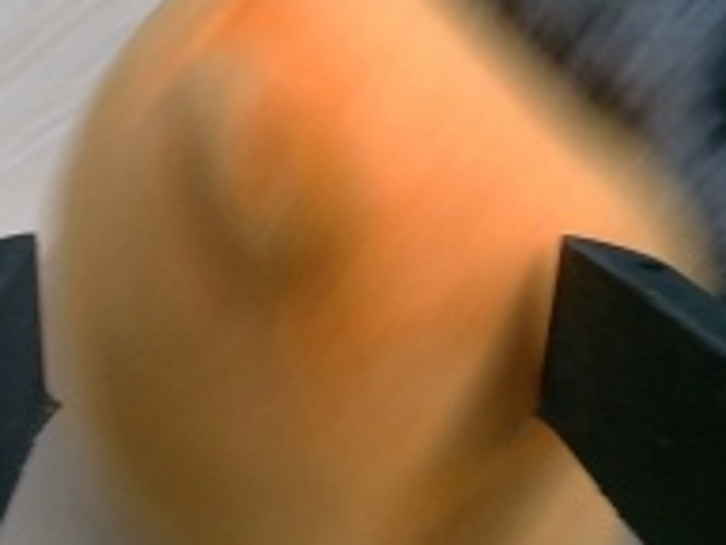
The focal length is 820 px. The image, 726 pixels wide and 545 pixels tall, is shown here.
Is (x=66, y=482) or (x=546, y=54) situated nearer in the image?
(x=546, y=54)

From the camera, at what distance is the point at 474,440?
0.335 feet

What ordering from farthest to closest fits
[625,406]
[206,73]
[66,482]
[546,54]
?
[66,482] → [546,54] → [206,73] → [625,406]

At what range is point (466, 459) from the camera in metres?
0.103

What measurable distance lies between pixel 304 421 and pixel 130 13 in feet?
0.740

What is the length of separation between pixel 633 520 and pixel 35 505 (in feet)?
0.403

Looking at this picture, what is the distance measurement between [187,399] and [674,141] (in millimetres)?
88

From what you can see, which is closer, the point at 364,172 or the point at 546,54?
the point at 364,172

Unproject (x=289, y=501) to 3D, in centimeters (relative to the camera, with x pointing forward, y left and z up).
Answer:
(11.5, 1.1, -3.2)

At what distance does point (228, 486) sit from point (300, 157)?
0.157 feet

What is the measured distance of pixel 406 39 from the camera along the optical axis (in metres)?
0.121

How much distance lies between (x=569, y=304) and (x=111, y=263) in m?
0.055

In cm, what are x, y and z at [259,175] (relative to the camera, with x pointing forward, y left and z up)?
(10.6, 1.4, 1.3)

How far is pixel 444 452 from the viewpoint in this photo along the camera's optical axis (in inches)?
4.21

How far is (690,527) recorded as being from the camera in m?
0.081

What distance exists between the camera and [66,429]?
17.7 centimetres

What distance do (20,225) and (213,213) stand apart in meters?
0.124

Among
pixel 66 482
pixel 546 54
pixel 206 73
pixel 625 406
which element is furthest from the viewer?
pixel 66 482

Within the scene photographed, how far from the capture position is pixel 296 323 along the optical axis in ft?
0.362

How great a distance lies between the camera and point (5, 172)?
221 mm

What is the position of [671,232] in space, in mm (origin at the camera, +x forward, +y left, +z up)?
(144, -49, 7)

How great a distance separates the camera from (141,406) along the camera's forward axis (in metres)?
0.118

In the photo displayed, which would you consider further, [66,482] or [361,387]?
[66,482]
